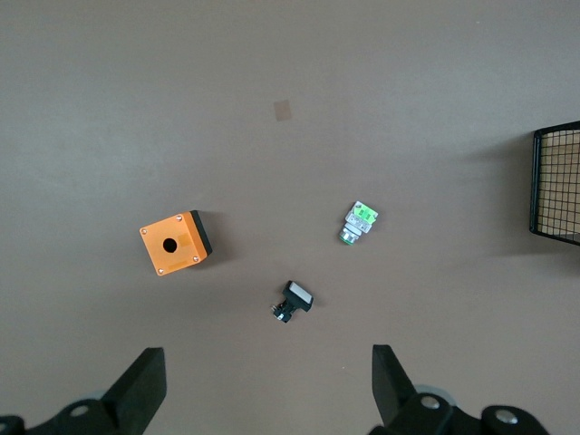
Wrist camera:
Is 70 centimetres more than the distance from the fingertips to the orange box near (176, 240)?
Yes.
